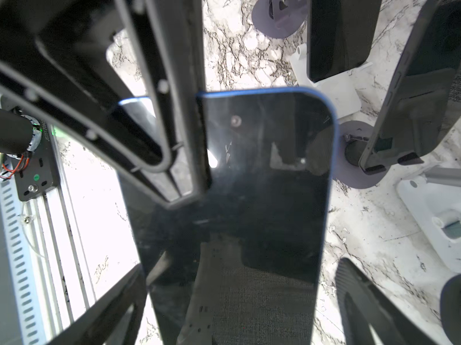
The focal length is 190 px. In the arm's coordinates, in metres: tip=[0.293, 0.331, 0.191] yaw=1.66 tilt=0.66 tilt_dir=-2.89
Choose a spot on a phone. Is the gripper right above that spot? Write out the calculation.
Phone: at (263, 185)
Going straight down, the gripper lands at: (244, 229)
Gap right in the picture ≈ 0.016 m
Gap up in the picture ≈ 0.038 m
Picture right, in the arm's axes = (cos(yaw), sin(yaw)) = (cos(1.66), sin(1.66)) = (-0.089, 0.996)
Picture up, in the arm's axes = (-sin(yaw), cos(yaw)) = (-0.996, -0.089)
Move = gap right · picture right + gap up · picture up = 0.016 · (-0.089, 0.996) + 0.038 · (-0.996, -0.089) = (-0.039, 0.013) m
Goal = tip + move = (0.293, 0.331) + (-0.039, 0.013) = (0.254, 0.344) m
Distance to move = √((-0.039)² + 0.013²) = 0.041 m
Lined up (within 0.02 m)? 0.041 ≥ 0.02, so no
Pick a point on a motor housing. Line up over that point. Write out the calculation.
Motor housing: at (9, 131)
Going straight down, the gripper lands at: (244, 229)
Gap right in the picture ≈ -0.354 m
Gap up in the picture ≈ 0.137 m
Picture right, in the arm's axes = (cos(yaw), sin(yaw)) = (cos(1.66), sin(1.66)) = (-0.089, 0.996)
Picture up, in the arm's axes = (-sin(yaw), cos(yaw)) = (-0.996, -0.089)
Move = gap right · picture right + gap up · picture up = -0.354 · (-0.089, 0.996) + 0.137 · (-0.996, -0.089) = (-0.105, -0.365) m
Goal = tip + move = (0.293, 0.331) + (-0.105, -0.365) = (0.188, -0.034) m
Distance to move = √((-0.105)² + (-0.365)²) = 0.380 m
Lined up before the move (within 0.02 m)? 0.380 ≥ 0.02, so no
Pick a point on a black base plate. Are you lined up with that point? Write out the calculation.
Black base plate: at (48, 167)
Going straight down, the gripper lands at: (244, 229)
Gap right in the picture ≈ -0.321 m
Gap up in the picture ≈ 0.091 m
Picture right, in the arm's axes = (cos(yaw), sin(yaw)) = (cos(1.66), sin(1.66)) = (-0.089, 0.996)
Picture up, in the arm's axes = (-sin(yaw), cos(yaw)) = (-0.996, -0.089)
Move = gap right · picture right + gap up · picture up = -0.321 · (-0.089, 0.996) + 0.091 · (-0.996, -0.089) = (-0.062, -0.328) m
Goal = tip + move = (0.293, 0.331) + (-0.062, -0.328) = (0.231, 0.003) m
Distance to move = √((-0.062)² + (-0.328)²) = 0.334 m
Lined up (within 0.02 m)? 0.334 ≥ 0.02, so no
